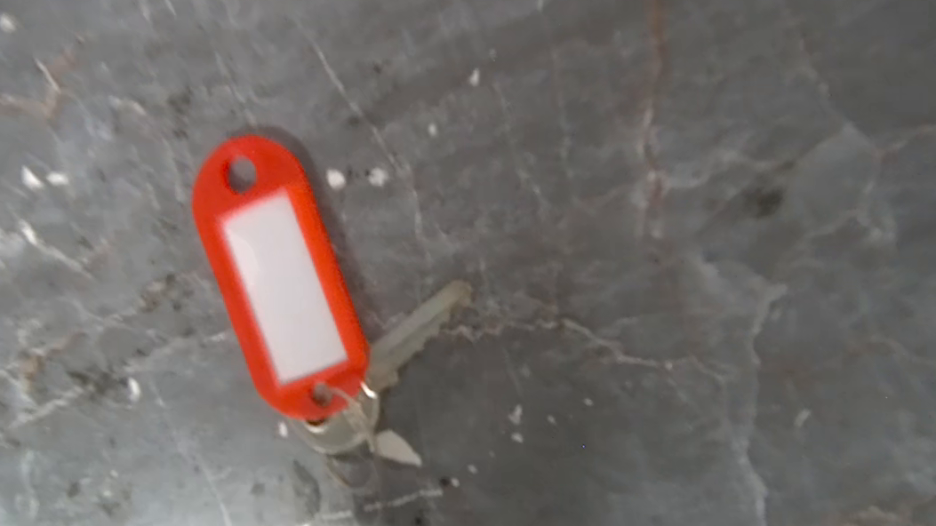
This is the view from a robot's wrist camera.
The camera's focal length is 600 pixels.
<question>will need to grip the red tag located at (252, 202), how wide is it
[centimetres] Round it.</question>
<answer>Somewhere near 2 centimetres.</answer>
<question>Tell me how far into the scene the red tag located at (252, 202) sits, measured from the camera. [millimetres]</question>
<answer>About 106 millimetres.</answer>
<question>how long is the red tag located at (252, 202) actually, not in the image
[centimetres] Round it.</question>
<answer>Estimated 5 centimetres.</answer>
